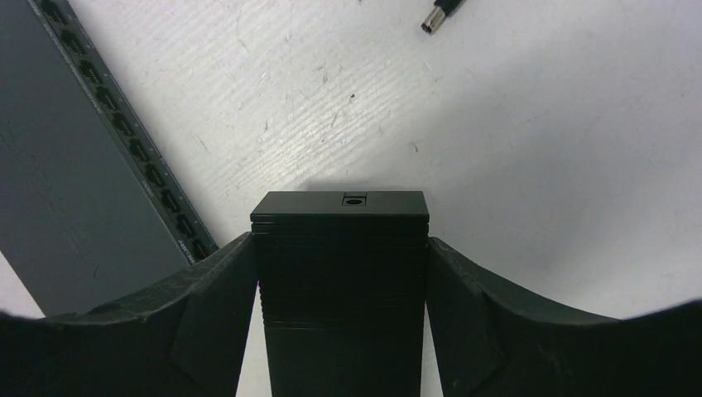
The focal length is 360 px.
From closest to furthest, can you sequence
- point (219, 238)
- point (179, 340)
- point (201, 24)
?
1. point (179, 340)
2. point (201, 24)
3. point (219, 238)

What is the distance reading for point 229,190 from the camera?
186 millimetres

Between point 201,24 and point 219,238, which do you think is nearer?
point 201,24

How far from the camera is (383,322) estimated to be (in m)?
0.142

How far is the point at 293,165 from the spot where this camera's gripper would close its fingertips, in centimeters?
4.9

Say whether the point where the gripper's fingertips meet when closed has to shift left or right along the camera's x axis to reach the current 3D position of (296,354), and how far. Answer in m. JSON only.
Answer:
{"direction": "left", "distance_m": 0.019}

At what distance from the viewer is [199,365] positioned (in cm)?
8.3

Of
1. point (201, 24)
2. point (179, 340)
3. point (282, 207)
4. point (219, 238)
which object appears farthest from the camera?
point (219, 238)

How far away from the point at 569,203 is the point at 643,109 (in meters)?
0.046

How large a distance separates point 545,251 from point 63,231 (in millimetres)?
235

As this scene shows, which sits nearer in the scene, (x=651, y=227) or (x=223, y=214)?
(x=651, y=227)

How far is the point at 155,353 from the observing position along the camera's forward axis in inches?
2.51

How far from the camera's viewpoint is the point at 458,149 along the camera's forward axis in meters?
0.160

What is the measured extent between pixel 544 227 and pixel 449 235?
41mm

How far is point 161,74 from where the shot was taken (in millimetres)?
180

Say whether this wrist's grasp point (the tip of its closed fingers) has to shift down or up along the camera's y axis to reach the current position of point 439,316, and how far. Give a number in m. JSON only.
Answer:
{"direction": "down", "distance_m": 0.021}

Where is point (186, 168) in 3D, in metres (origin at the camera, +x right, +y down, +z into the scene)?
(-0.085, -0.016, 0.188)

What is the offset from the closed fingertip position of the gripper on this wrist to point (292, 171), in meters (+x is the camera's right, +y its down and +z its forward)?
(-0.024, -0.031, 0.028)

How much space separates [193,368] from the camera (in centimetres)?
7.9

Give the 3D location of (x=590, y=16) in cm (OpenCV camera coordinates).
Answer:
(9.6, -7.2, 14.0)

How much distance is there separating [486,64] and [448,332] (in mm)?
109

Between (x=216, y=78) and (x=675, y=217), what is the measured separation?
214 millimetres

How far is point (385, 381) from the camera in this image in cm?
14.9

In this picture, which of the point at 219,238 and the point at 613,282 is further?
the point at 219,238

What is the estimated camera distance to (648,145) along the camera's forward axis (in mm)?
145

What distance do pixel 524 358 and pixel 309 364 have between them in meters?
0.108

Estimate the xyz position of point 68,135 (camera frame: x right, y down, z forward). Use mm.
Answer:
(-133, -30, 169)
